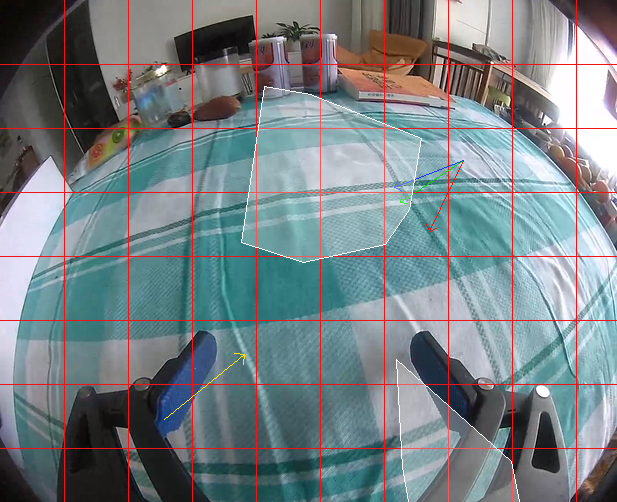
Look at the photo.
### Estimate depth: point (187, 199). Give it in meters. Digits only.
0.192

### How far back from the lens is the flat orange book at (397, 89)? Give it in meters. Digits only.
0.310

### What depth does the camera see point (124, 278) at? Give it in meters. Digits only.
0.147

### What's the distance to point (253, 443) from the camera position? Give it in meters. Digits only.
0.090

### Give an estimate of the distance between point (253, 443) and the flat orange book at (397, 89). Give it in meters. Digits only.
0.485

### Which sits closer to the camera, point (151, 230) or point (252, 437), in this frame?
point (252, 437)

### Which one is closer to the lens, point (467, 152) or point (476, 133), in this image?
point (467, 152)

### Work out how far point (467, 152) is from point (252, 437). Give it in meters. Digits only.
0.348

